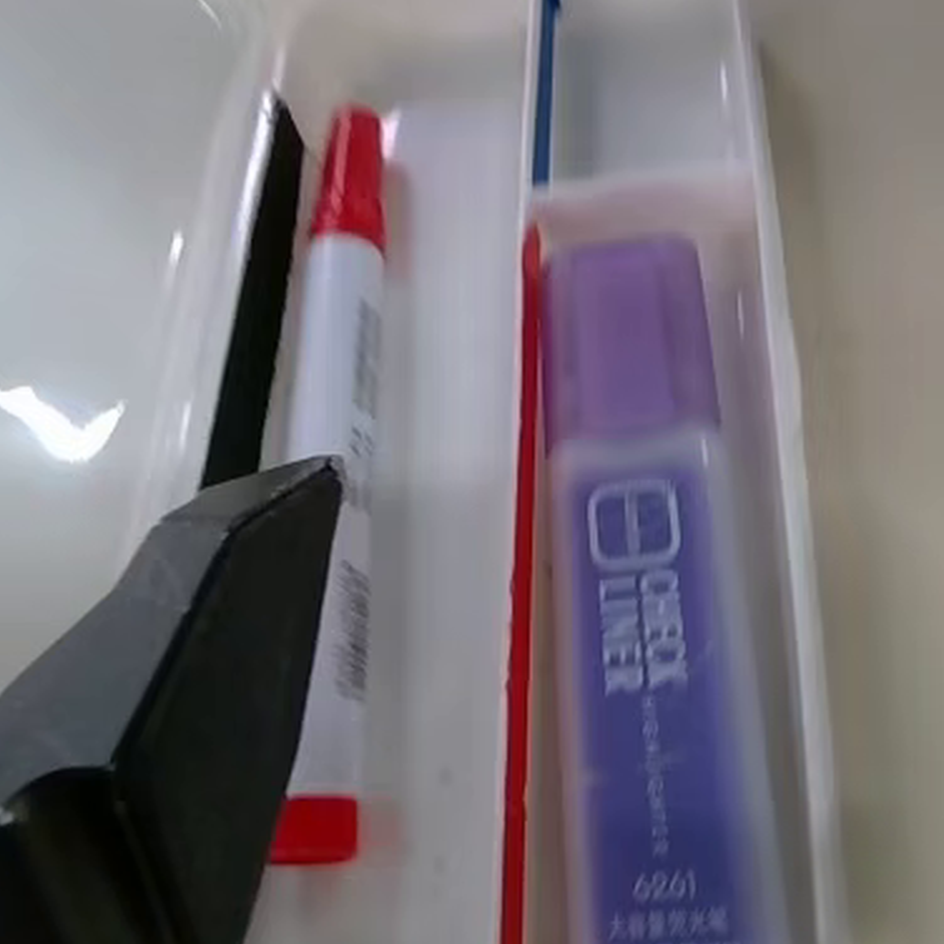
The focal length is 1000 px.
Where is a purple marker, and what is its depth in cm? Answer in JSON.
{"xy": [679, 910], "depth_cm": 11.4}
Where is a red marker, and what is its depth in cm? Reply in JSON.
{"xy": [332, 387], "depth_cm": 15.9}
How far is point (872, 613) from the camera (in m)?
0.137
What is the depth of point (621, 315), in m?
0.152
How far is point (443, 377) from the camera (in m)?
0.165
